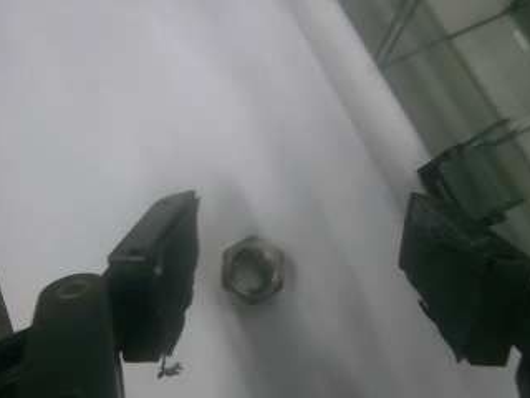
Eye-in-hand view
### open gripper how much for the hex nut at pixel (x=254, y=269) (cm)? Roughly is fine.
It's about 2 cm across.

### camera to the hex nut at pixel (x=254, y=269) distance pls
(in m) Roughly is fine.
Close to 0.13 m.

